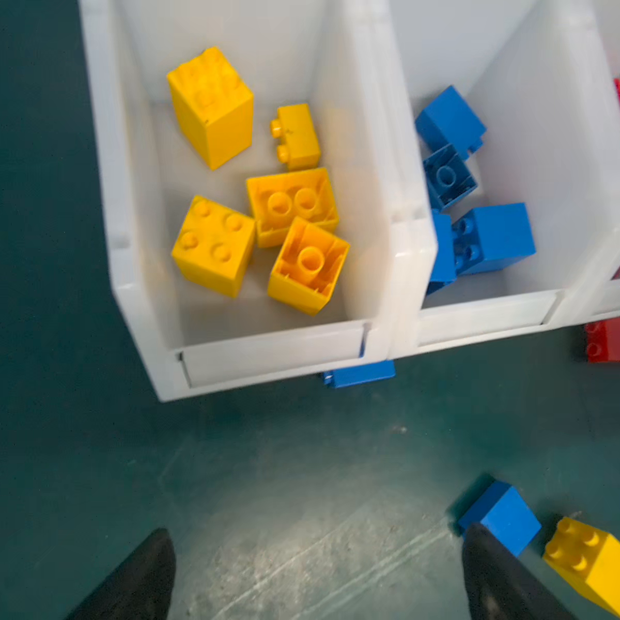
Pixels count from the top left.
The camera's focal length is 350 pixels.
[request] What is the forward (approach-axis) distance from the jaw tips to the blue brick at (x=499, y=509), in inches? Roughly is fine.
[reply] 3 in
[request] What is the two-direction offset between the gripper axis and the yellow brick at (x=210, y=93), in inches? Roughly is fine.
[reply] 2 in to the left, 4 in up
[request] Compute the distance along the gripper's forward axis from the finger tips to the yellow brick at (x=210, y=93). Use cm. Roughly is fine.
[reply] 15 cm
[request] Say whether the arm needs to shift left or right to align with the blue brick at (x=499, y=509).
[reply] Right
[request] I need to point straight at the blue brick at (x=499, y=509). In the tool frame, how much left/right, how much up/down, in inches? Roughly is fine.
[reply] 4 in to the right, 4 in down
